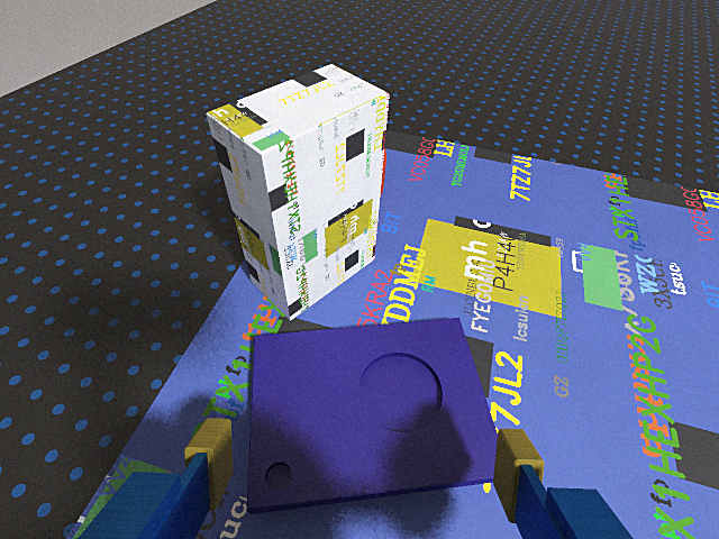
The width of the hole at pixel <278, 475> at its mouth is 1 cm.
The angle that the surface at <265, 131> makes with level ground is 0°.
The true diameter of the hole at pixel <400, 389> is 4 cm.
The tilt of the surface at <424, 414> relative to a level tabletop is 0°.
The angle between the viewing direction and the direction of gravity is 40°.
